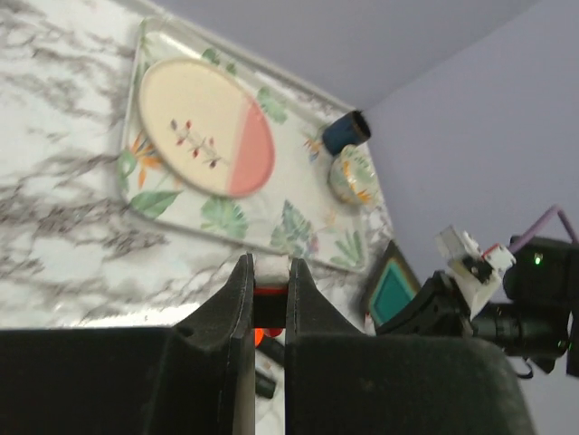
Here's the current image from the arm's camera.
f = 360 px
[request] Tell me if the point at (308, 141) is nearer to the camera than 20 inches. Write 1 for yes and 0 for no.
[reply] 0
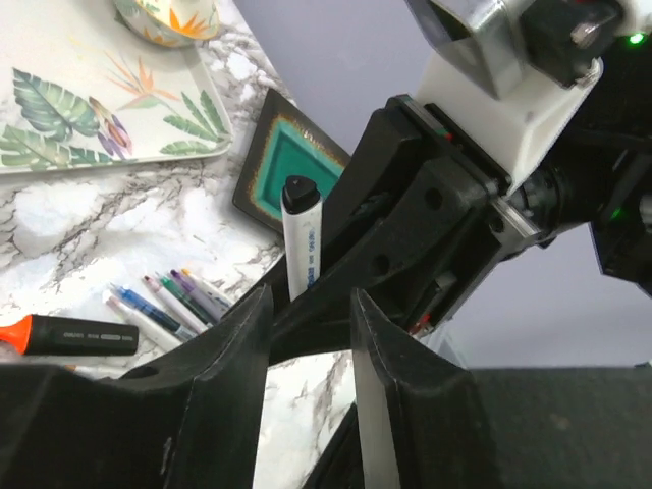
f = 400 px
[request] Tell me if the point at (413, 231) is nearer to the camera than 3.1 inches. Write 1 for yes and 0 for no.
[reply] 0
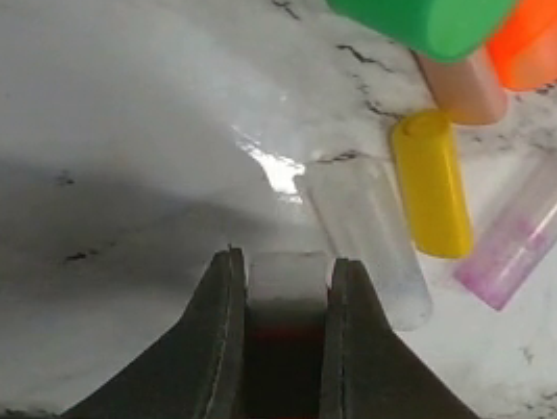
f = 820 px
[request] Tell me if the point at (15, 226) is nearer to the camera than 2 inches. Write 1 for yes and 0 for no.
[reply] 0
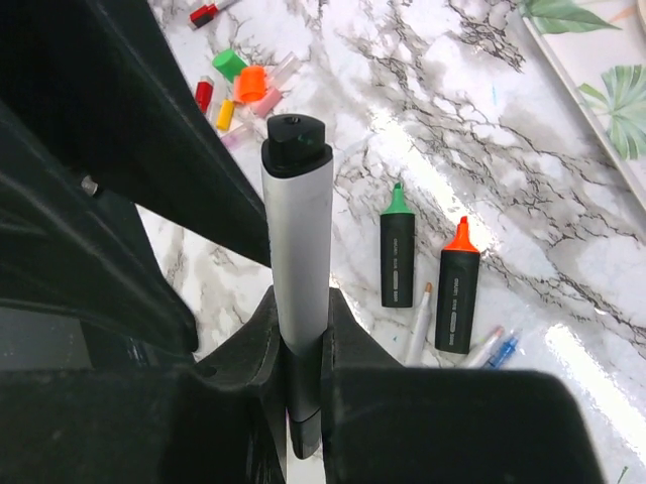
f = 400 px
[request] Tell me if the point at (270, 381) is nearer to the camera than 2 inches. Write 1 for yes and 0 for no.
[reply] 0
